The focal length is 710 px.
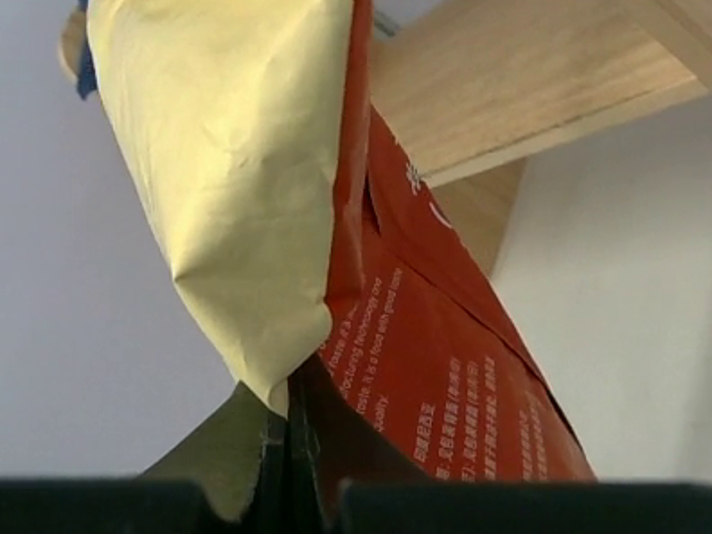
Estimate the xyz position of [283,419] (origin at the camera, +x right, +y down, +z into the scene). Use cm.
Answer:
(-1.0, 2.2, 10.0)

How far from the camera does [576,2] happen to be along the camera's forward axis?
0.459 m

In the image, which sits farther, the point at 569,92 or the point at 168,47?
the point at 569,92

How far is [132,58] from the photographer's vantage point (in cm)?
10.8

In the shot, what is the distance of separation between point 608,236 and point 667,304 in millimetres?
104

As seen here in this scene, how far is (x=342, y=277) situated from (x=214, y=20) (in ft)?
0.130

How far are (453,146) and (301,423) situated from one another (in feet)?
1.400

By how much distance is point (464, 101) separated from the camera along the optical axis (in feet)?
1.705

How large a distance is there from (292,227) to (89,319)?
655mm

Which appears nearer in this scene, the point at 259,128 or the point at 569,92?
the point at 259,128

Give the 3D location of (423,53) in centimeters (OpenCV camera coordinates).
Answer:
(5.8, -18.7, 62.2)

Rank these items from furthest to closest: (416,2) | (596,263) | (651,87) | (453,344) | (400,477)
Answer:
(416,2), (596,263), (651,87), (453,344), (400,477)

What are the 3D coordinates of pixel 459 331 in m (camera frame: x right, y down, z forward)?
(0.025, 0.016, 0.174)

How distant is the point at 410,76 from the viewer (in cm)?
62.1

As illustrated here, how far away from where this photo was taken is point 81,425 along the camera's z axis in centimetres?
68.1

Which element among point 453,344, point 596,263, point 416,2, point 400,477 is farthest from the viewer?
point 416,2

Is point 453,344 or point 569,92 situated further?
point 569,92

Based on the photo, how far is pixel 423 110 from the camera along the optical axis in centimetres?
57.0

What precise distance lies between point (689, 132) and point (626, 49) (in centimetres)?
27.6

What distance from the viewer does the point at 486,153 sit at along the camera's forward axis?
1.527 ft

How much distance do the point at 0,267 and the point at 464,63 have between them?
1.529 feet

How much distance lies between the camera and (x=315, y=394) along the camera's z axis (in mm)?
111

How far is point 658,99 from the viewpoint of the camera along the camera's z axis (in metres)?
0.367
